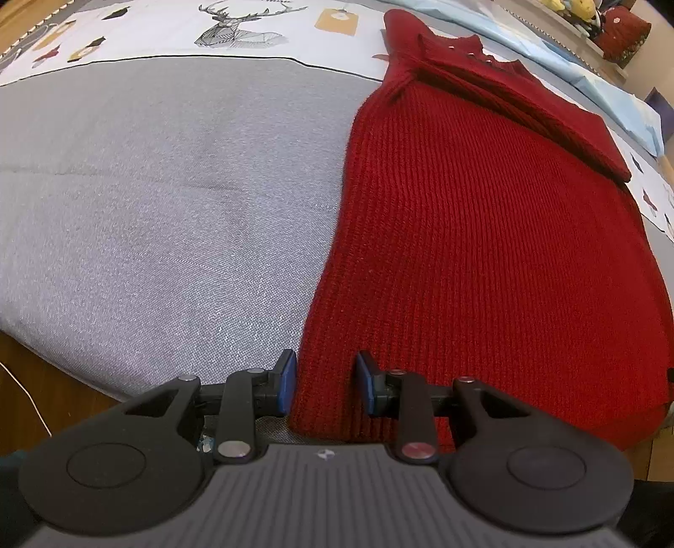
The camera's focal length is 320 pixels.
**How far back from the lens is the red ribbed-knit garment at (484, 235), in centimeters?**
20.3 centimeters

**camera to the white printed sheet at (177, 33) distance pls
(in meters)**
0.294 meters

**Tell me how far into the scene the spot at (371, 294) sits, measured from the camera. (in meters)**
0.170 meters

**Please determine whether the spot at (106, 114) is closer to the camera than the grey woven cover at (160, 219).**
No

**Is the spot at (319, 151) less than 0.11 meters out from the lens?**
No

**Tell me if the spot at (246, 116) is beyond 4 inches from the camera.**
Yes

